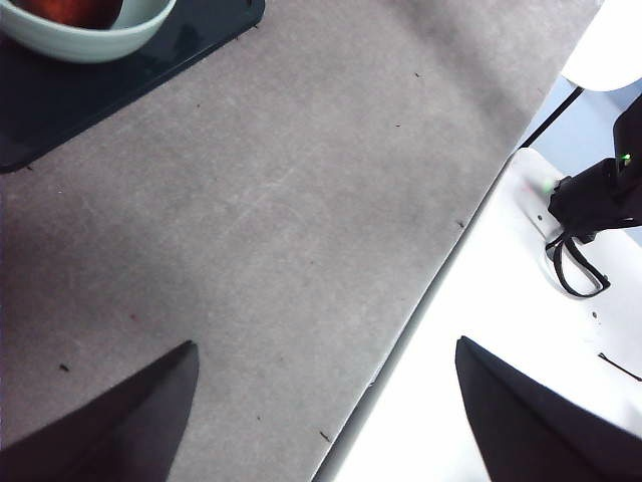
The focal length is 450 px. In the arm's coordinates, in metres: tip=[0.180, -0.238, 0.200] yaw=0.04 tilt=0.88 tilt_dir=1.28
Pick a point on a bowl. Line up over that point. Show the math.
Bowl: at (81, 41)
Where the gripper would land: (221, 417)
Offset right in the image ≈ -0.107 m
Offset up in the image ≈ 0.184 m
Image right, in the arm's axes = (cos(yaw), sin(yaw)) = (cos(0.04), sin(0.04)) = (0.999, 0.040)
Image up, in the arm's axes = (-sin(yaw), cos(yaw)) = (-0.040, 0.999)
Move = offset right × image right + offset up × image up = -0.107 × (0.999, 0.040) + 0.184 × (-0.040, 0.999) = (-0.114, 0.180) m
Goal = tip + move = (0.180, -0.238) + (-0.114, 0.180) = (0.066, -0.058) m
Distance to move = √((-0.114)² + 0.180²) = 0.213 m
Lined up before moving (within 0.02 m)? 0.213 ≥ 0.02, so no
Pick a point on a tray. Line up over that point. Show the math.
Tray: at (60, 100)
Where the gripper would land: (221, 417)
Offset right in the image ≈ -0.124 m
Offset up in the image ≈ 0.185 m
Image right, in the arm's axes = (cos(yaw), sin(yaw)) = (cos(0.04), sin(0.04)) = (0.999, 0.040)
Image up, in the arm's axes = (-sin(yaw), cos(yaw)) = (-0.040, 0.999)
Move = offset right × image right + offset up × image up = -0.124 × (0.999, 0.040) + 0.185 × (-0.040, 0.999) = (-0.131, 0.180) m
Goal = tip + move = (0.180, -0.238) + (-0.131, 0.180) = (0.049, -0.058) m
Distance to move = √((-0.131)² + 0.180²) = 0.223 m
Lined up before moving (within 0.02 m)? 0.223 ≥ 0.02, so no
